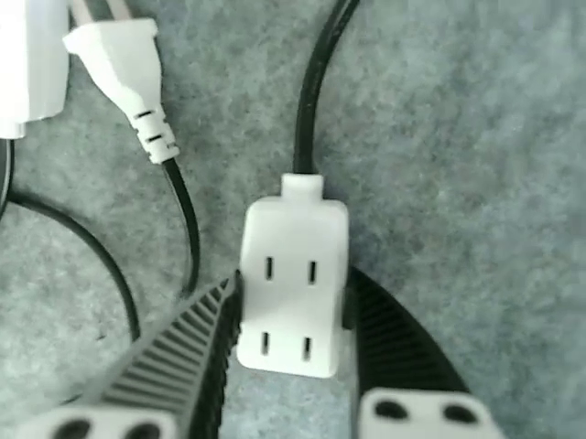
- Moving a pointer rightward across the image, is the white two-prong plug seen at x=114, y=55 reached after the white outlet socket seen at x=293, y=303?
- no
- If the wrist rolled 180 degrees so the camera is upside down, would the white two-prong plug seen at x=114, y=55 show up to the right or left of the white outlet socket seen at x=293, y=303?
- right
- Turn the image a quarter turn anticlockwise: which of the white two-prong plug seen at x=114, y=55 or the white outlet socket seen at x=293, y=303 is then nearer the right-hand edge?
- the white outlet socket
